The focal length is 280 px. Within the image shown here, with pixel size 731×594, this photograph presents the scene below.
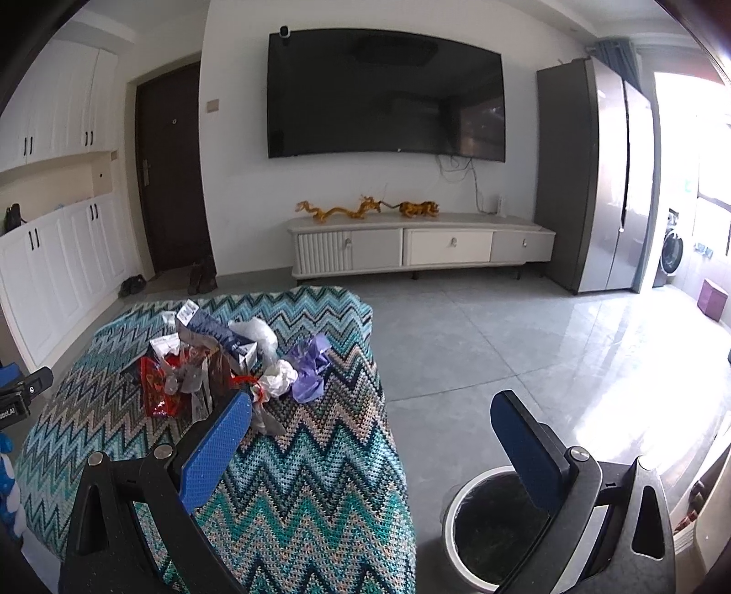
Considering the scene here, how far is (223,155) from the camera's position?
4.613 ft

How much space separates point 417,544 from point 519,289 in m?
1.666

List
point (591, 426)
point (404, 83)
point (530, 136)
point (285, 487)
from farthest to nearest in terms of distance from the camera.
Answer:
1. point (530, 136)
2. point (404, 83)
3. point (591, 426)
4. point (285, 487)

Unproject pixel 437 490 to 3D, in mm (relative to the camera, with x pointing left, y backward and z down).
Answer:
(-177, -625, 476)

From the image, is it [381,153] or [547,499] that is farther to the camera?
[381,153]

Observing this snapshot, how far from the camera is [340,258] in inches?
62.02

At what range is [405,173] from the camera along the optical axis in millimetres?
1650

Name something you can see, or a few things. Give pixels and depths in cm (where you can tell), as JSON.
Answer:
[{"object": "blue-white carton", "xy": [219, 336], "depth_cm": 33.0}, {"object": "steel fridge", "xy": [599, 183]}, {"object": "white TV cabinet", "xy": [421, 247], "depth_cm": 162.8}, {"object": "red wrapper", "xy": [158, 389], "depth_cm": 26.6}, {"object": "crumpled purple bag", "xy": [311, 366], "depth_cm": 33.5}, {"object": "round bin", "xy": [494, 521], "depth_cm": 43.7}]

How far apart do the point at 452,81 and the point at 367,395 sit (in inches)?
76.98

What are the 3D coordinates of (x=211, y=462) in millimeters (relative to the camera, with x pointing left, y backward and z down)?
(52, -71, 49)

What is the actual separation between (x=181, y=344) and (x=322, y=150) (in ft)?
4.966

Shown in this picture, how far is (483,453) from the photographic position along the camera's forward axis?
717mm

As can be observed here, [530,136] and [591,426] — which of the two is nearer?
[591,426]

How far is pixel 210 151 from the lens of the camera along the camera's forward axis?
1.377 metres

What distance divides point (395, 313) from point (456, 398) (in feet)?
2.086

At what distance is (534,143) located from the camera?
5.387 ft

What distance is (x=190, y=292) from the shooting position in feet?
5.673

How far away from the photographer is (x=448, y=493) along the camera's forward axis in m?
0.611
